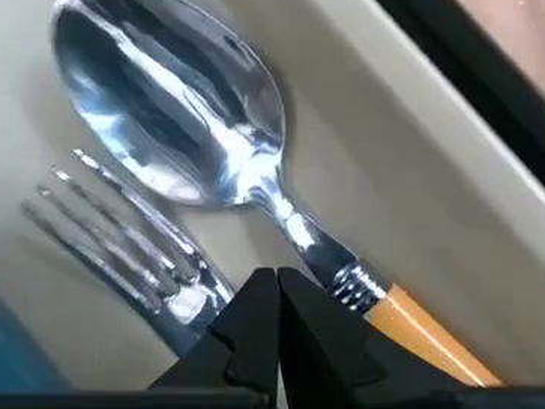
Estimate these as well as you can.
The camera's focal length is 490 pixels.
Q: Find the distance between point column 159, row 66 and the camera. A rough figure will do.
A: 5 in
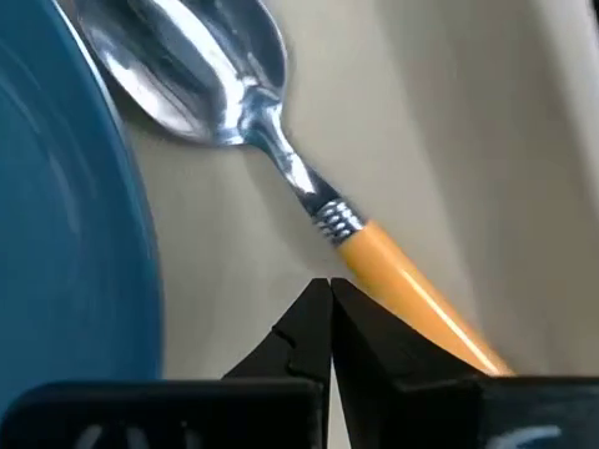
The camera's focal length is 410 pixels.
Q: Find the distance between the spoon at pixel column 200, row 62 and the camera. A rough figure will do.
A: 4 in
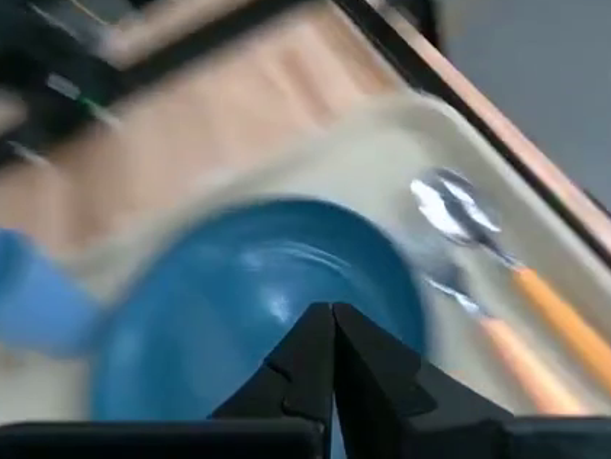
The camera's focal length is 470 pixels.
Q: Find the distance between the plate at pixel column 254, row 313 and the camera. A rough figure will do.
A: 14 in
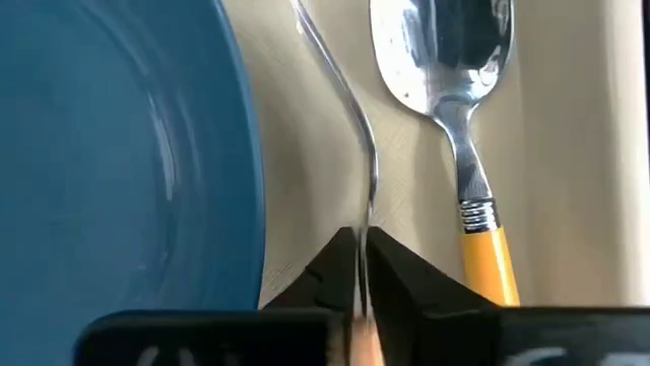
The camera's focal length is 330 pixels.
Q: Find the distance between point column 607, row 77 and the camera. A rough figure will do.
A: 4 in
